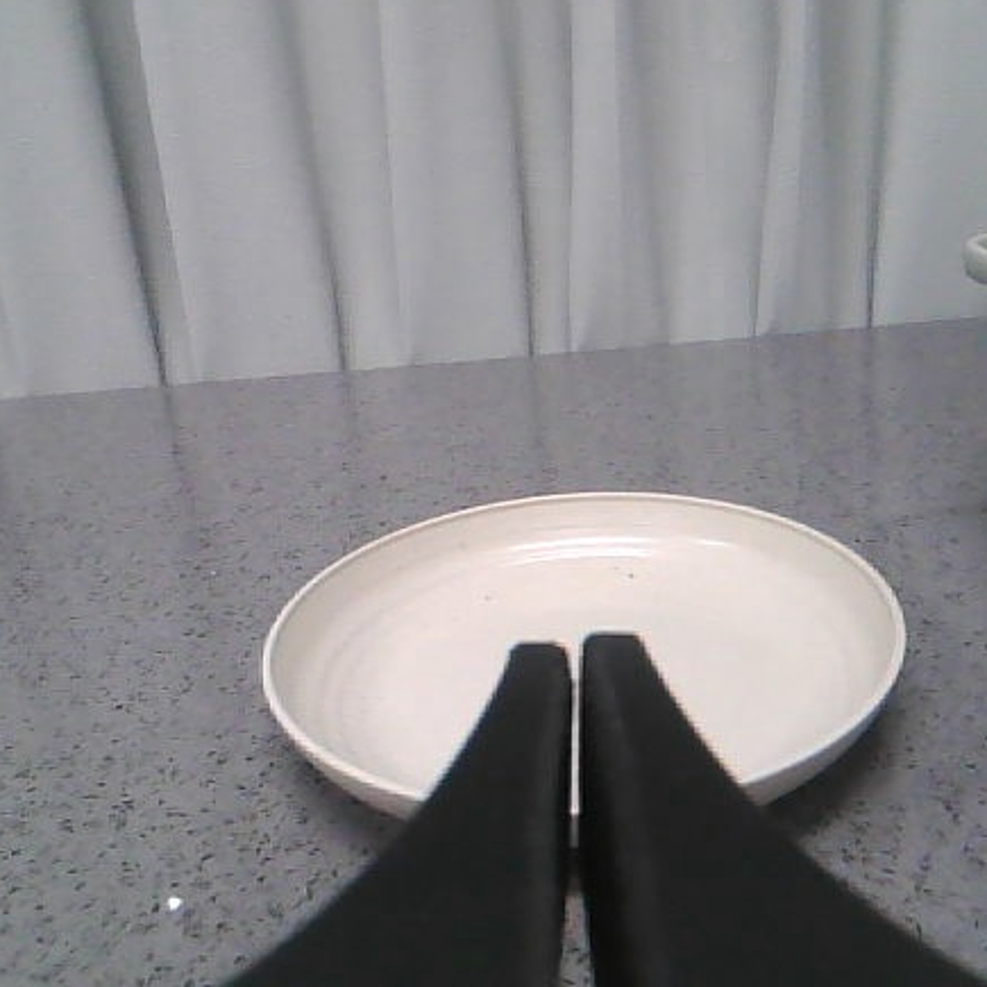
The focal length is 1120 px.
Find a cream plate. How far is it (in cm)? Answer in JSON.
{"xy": [770, 627], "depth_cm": 37.7}
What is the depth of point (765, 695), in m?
0.343
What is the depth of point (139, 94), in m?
0.709
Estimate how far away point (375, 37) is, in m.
0.706
